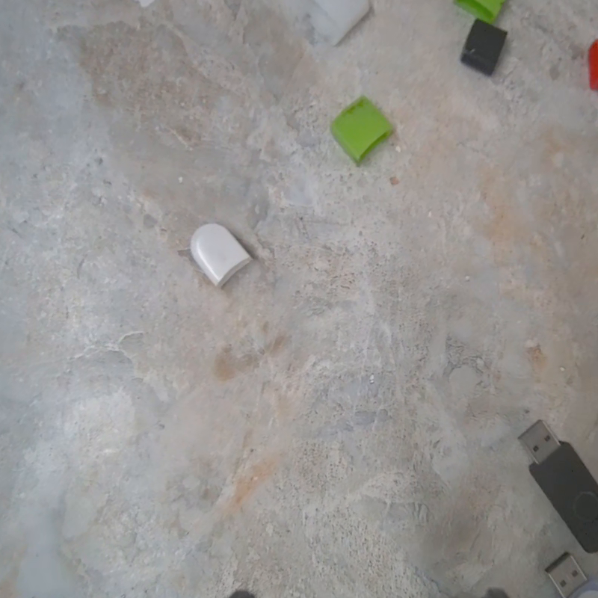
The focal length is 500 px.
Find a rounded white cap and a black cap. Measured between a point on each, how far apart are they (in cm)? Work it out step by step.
Rounded white cap: pixel (220, 254), depth ≈ 19.7 cm
Black cap: pixel (483, 46), depth ≈ 20.9 cm
Offset across the image ≈ 13.3 cm
Depth offset = 20.9 − 19.7 = 1.2 cm
Distance = √(offset across the image² + depth offset²) = √(13.3² + 1.2²) = 13.4 cm
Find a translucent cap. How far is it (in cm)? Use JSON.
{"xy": [336, 5], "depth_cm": 20.8}
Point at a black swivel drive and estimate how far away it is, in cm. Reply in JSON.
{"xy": [572, 492], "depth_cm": 20.3}
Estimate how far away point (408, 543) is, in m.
0.201
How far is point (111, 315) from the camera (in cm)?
19.3
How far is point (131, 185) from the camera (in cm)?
19.7
